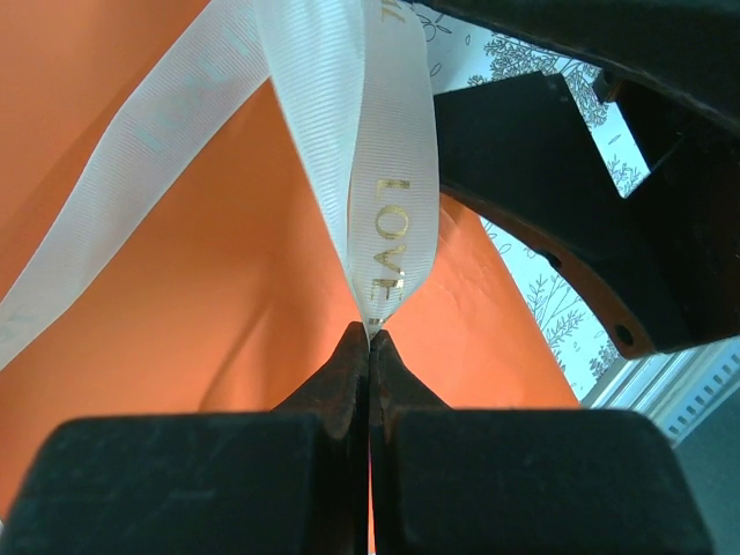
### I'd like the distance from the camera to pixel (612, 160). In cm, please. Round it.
25 centimeters

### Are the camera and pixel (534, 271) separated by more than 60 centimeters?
No

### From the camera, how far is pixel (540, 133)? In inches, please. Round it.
6 inches

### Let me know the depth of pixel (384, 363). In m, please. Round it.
0.11 meters

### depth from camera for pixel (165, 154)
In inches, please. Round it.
6 inches

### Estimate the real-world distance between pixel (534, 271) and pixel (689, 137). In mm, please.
152 millimeters

